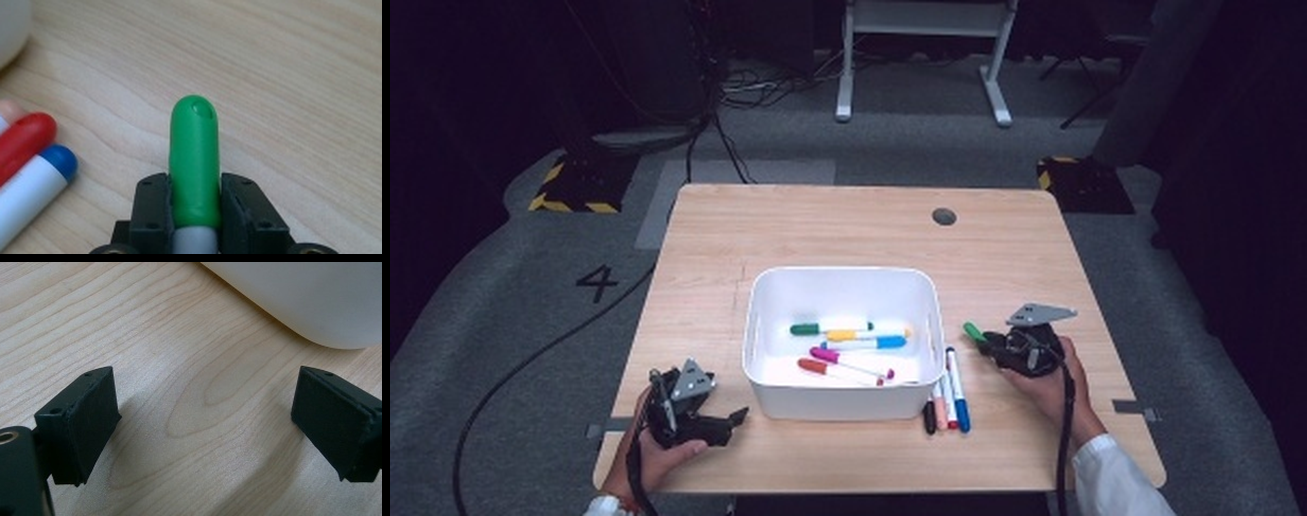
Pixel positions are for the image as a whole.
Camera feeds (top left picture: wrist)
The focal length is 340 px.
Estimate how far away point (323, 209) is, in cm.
12.5
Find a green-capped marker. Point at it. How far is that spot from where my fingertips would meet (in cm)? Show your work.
Where the fingertips would meet: pixel (193, 197), depth ≈ 11.2 cm
Green-capped marker: pixel (195, 157), depth ≈ 9.7 cm
Forward = object depth - fingertip depth = 9.7 - 11.2 = -1.5 cm
Right of the fingertips ≈ 0.0 cm
Down from the fingertips ≈ -1.2 cm
Straight-line distance = sqrt(forward^2 + right^2 + down^2) = sqrt((-1.5)^2 + 0.0^2 + (-1.2)^2) = 1.9 cm
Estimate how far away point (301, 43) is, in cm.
16.7
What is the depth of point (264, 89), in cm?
15.3
